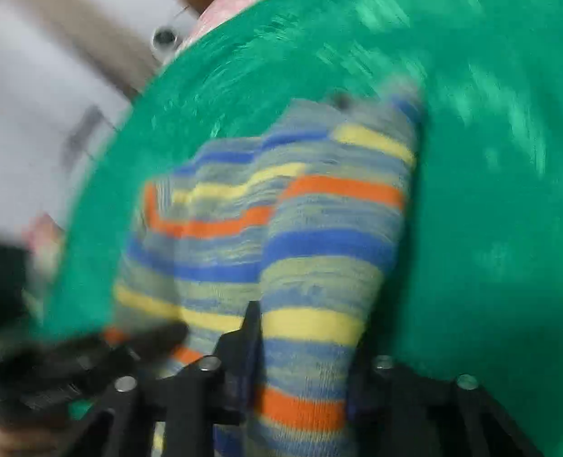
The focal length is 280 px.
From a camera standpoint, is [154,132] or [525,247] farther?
[154,132]

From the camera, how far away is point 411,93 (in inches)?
5.57

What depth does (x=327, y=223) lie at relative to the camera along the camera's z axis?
0.331ft

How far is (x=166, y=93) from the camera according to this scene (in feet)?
1.912

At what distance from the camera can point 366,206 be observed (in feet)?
0.338

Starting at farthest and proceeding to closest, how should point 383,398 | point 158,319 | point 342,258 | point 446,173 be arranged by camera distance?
point 158,319
point 446,173
point 342,258
point 383,398

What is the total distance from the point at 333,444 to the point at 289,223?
0.265ft

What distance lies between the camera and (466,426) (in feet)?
0.148

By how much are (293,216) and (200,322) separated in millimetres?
83

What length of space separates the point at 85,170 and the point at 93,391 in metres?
2.276

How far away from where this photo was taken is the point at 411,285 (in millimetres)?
102

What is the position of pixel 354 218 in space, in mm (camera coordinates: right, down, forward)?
(27, -4, 100)

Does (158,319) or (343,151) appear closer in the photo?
(343,151)

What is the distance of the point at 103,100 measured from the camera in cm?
171.3

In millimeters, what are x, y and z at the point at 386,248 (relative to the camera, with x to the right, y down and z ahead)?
(37, 7, 95)

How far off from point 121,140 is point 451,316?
821mm

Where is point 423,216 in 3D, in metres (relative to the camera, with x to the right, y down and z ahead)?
(0.062, -0.006, 0.113)

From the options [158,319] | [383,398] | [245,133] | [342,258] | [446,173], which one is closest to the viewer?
[383,398]

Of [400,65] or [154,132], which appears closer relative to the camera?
[400,65]

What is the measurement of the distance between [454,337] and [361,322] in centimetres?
3.8

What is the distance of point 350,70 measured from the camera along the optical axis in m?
0.200

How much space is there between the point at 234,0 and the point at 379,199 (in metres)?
1.490

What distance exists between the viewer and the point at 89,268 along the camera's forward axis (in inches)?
13.65
